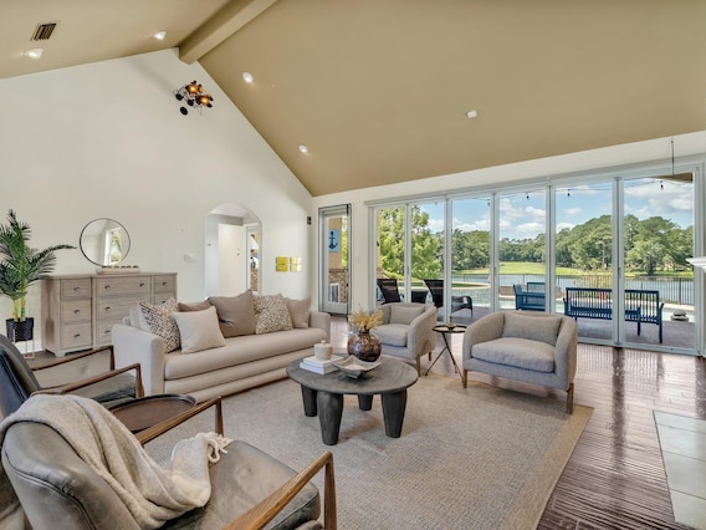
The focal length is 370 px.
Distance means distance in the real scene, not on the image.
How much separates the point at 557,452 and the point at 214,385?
2575 millimetres

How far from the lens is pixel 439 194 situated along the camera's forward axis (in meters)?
7.04

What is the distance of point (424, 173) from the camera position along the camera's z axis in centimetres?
712

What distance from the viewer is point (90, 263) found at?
5.31 meters

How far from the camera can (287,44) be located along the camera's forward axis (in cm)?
546

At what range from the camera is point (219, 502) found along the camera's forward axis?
1.30m

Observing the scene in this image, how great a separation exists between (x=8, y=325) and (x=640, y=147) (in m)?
8.41

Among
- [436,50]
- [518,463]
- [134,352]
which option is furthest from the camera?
[436,50]

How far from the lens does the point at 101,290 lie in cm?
492

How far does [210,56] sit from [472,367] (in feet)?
20.9

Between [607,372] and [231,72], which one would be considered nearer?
[607,372]

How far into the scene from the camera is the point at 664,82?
4.41m

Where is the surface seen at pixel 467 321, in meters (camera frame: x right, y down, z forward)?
(2.05, 1.02, 6.82)

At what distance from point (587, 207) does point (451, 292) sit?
2.49 m

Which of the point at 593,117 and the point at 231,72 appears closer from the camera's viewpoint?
the point at 593,117

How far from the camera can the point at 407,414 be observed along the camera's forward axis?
9.70 ft

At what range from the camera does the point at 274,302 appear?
402 cm

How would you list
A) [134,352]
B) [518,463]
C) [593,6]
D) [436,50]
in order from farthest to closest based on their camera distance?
[436,50]
[593,6]
[134,352]
[518,463]

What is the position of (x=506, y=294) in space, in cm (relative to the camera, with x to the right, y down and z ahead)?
(257, 49, 643)

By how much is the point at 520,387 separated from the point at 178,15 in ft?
19.7

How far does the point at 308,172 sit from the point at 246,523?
25.4 ft

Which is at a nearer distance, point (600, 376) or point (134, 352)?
point (134, 352)

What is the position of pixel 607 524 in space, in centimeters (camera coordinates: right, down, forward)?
(118, 121, 180)
